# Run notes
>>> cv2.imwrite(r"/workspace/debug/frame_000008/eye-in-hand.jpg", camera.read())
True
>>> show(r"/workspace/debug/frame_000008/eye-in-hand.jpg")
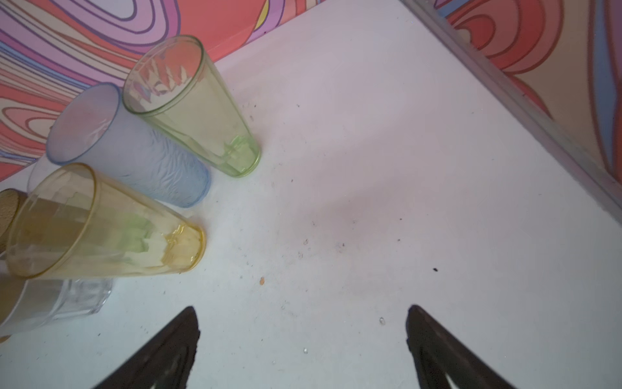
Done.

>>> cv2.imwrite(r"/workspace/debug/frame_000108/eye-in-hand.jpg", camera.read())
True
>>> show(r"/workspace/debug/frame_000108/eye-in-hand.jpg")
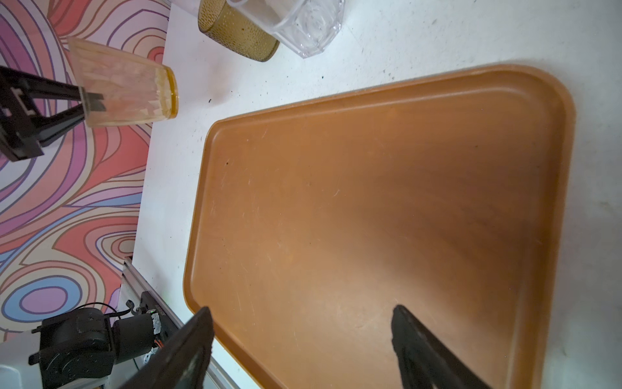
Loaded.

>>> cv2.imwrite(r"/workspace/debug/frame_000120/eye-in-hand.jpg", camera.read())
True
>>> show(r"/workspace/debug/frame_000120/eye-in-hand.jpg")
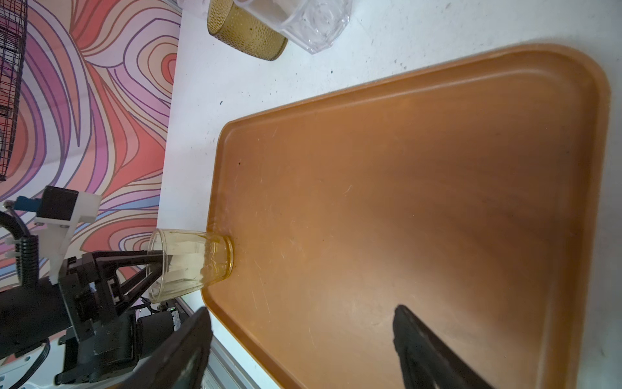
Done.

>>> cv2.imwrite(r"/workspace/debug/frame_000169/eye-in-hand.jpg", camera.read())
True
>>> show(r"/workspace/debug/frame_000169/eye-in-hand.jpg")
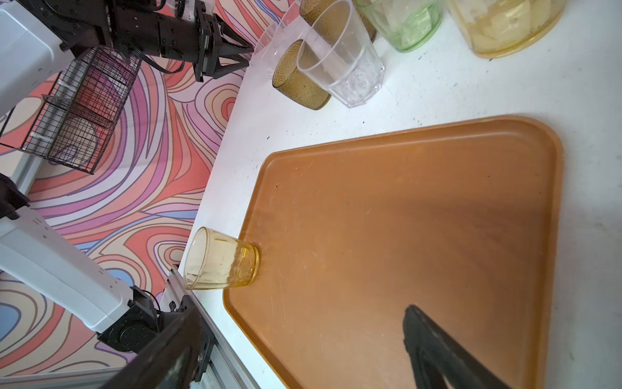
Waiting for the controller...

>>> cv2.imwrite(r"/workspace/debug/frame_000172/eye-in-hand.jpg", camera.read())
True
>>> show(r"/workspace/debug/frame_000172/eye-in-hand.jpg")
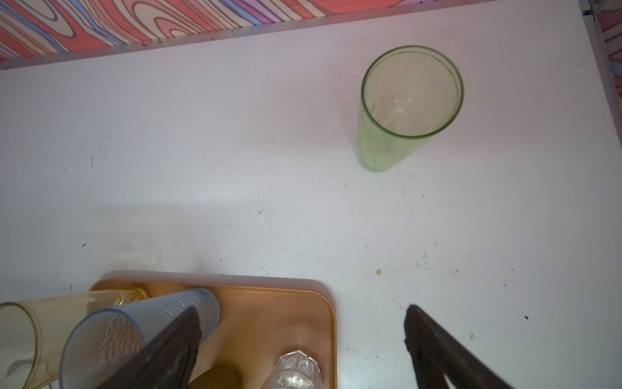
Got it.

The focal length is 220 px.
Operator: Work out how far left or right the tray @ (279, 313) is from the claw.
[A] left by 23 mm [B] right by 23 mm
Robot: A
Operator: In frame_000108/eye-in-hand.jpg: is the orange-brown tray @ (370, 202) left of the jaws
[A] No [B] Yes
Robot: A
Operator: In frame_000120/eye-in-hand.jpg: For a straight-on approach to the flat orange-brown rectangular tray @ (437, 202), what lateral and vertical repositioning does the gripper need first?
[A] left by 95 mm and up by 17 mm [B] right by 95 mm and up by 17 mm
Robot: B
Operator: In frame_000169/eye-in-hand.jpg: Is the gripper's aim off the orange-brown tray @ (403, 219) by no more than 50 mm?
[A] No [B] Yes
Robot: A
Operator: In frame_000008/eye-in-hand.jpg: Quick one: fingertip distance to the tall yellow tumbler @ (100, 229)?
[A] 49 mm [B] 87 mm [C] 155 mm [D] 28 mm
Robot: C
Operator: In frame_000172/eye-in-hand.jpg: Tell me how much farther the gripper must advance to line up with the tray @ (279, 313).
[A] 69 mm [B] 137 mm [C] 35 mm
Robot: B
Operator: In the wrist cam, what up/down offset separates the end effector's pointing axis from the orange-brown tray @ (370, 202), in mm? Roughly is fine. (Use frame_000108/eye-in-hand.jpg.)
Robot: Up by 3 mm
